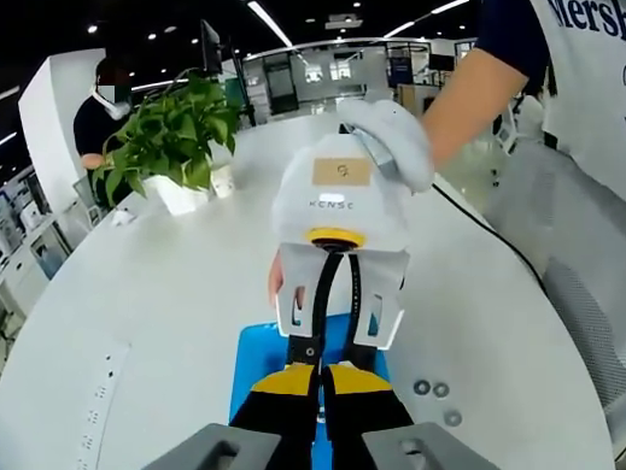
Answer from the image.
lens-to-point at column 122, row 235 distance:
59cm
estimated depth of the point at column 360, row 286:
16cm
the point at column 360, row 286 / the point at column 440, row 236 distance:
26cm
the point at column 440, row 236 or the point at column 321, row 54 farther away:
the point at column 321, row 54
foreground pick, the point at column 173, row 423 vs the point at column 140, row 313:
the point at column 173, row 423
